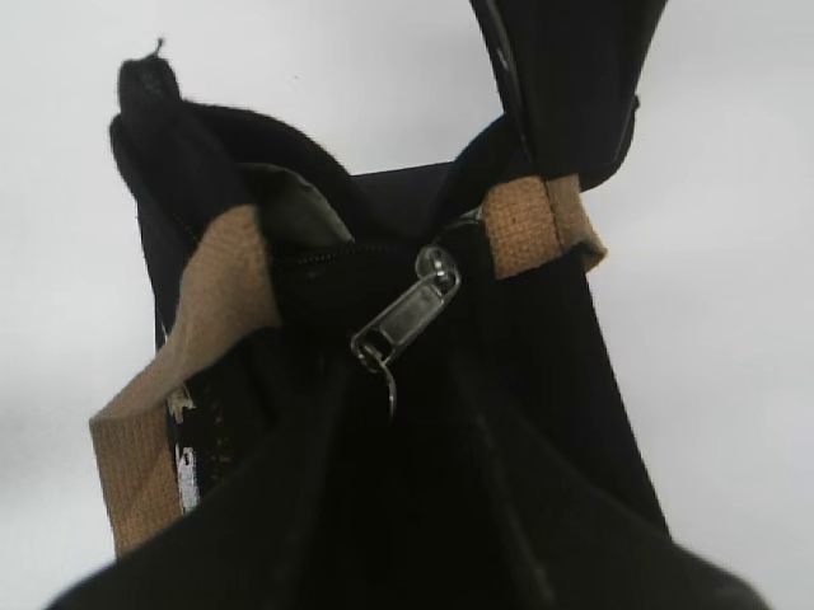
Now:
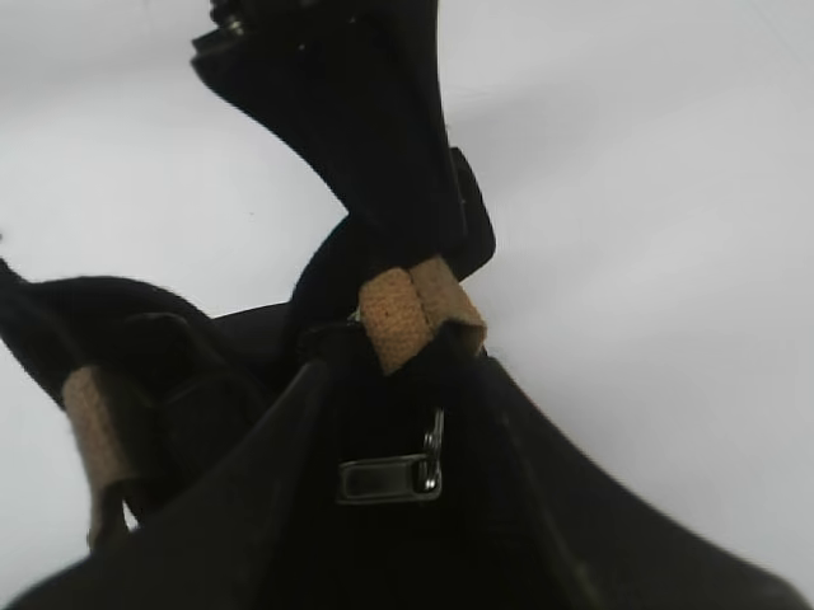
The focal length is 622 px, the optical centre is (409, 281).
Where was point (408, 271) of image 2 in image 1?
[545, 183]
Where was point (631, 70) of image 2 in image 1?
[693, 22]
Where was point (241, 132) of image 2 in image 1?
out of view
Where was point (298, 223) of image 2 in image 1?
[326, 94]
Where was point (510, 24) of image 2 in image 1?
out of view
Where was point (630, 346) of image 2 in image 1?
[623, 294]
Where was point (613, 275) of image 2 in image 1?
[625, 224]
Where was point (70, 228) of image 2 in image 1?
[78, 37]
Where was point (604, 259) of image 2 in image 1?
[621, 207]
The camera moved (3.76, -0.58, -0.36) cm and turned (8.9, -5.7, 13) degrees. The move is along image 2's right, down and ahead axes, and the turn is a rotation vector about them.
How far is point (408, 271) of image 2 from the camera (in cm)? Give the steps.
Same point in image 1: (545, 183)
Lens distortion: small
With the camera's turn undone = (545, 183) rotated by (-8.9, 5.7, -13) degrees = (593, 243)
Disparity in x = 593 - 408 = 185 px
Pixels from centre = 593 - 409 = 184 px
Depth = (focal length * move right - pixels from centre * move ahead) / disparity = (622 * 3.76 - 184 * (-0.36)) / 185 = (2338.72 - (-66.24)) / 185 = 2404.96 / 185 = 13.0 cm
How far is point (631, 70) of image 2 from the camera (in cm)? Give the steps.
Same point in image 1: (693, 22)
Lens distortion: small
With the camera's turn undone = (693, 22) rotated by (-8.9, 5.7, -13) degrees = (696, 58)
Disparity in x = 696 - 631 = 65 px
Pixels from centre = 696 - 409 = 287 px
Depth = (focal length * move right - pixels from centre * move ahead) / disparity = (622 * 3.76 - 287 * (-0.36)) / 65 = (2338.72 - (-103.32)) / 65 = 2442.04 / 65 = 37.6 cm
